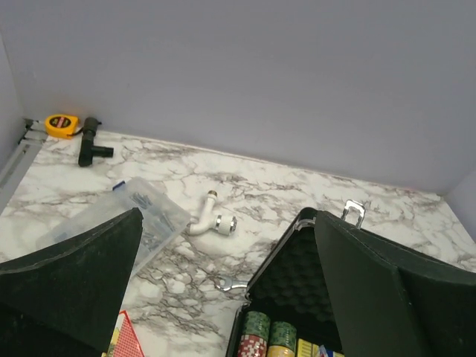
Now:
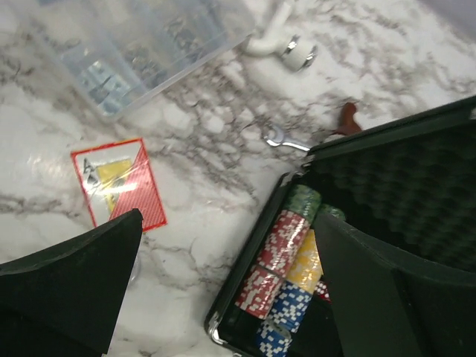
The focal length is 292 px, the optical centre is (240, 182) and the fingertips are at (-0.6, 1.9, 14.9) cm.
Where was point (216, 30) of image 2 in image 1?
[166, 226]
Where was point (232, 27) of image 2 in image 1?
[177, 222]
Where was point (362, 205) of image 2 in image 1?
[306, 314]
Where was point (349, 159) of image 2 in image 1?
[269, 279]
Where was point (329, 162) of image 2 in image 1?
[260, 286]
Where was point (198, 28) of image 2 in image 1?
[155, 229]
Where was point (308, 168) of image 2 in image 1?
[250, 297]
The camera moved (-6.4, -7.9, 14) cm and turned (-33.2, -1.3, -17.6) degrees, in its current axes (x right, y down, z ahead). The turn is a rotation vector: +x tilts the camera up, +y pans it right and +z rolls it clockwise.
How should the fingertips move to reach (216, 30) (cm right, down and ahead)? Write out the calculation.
In image 1: (166, 226)
Lens distortion: small
Without the rotation = (166, 226) rotated by (33.2, 1.3, 17.6) degrees = (183, 24)
Shift in x = 183 - 216 = -33 px
Pixels from centre = 183 - 240 = -57 px
Depth = (focal length * move right - pixels from centre * move ahead) / shift = (292 * (-6.4) - (-57) * 14) / (-33) = (-1868.8 - (-798)) / (-33) = -1070.8 / (-33) = 32.4 cm
Right of the camera = (x - centre x) * depth / focal length = (216 - 240) * 32.4 / 292 = -2.7 cm
Down from the camera = (y - centre y) * depth / focal length = (30 - 182) * 32.4 / 292 = -16.9 cm
From the fingertips = (right, down, depth) - fingertips = (-2.7, -16.9, 32.4) - (-0.6, 1.9, 14.9) = (-2.1, -18.8, 17.5) cm
Between the fingers? no
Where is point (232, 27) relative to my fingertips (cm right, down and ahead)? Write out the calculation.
In image 1: (177, 222)
Lens distortion: small
Without the rotation = (177, 222) rotated by (33.2, 1.3, 17.6) degrees = (195, 23)
Shift in x = 195 - 232 = -37 px
Pixels from centre = 195 - 240 = -45 px
Depth = (focal length * move right - pixels from centre * move ahead) / shift = (292 * (-6.4) - (-45) * 14) / (-37) = (-1868.8 - (-630)) / (-37) = -1238.8 / (-37) = 33.5 cm
Right of the camera = (x - centre x) * depth / focal length = (232 - 240) * 33.5 / 292 = -0.9 cm
Down from the camera = (y - centre y) * depth / focal length = (27 - 182) * 33.5 / 292 = -17.8 cm
From the fingertips = (right, down, depth) - fingertips = (-0.9, -17.8, 33.5) - (-0.6, 1.9, 14.9) = (-0.3, -19.7, 18.6) cm
Between the fingers? no
